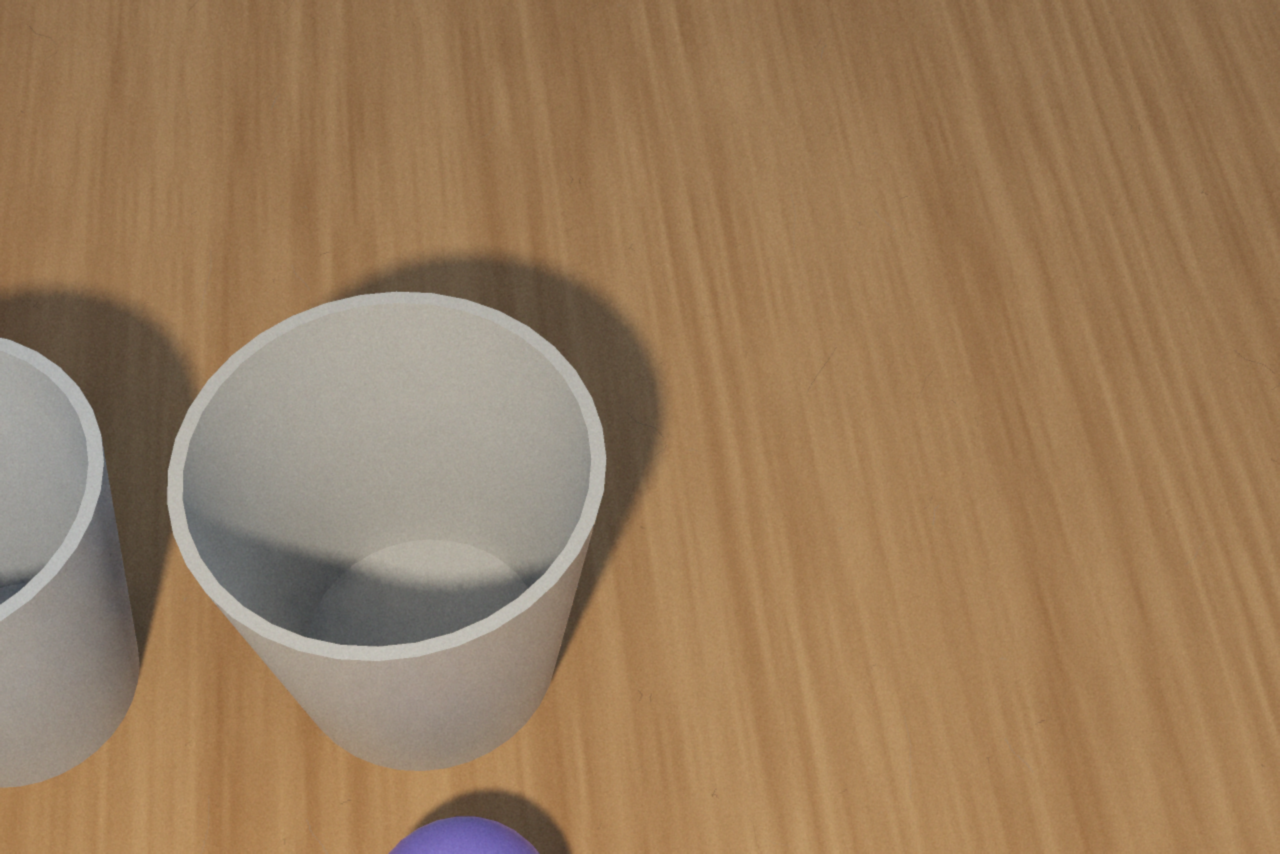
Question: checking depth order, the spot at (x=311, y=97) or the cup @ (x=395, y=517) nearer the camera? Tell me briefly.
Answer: The cup @ (x=395, y=517) is nearer.

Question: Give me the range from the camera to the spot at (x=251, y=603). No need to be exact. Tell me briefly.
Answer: I'd say 41 centimeters.

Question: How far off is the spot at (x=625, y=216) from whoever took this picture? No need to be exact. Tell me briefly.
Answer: Approximately 53 centimeters.

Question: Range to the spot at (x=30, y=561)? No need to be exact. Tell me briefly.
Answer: Around 45 centimeters.

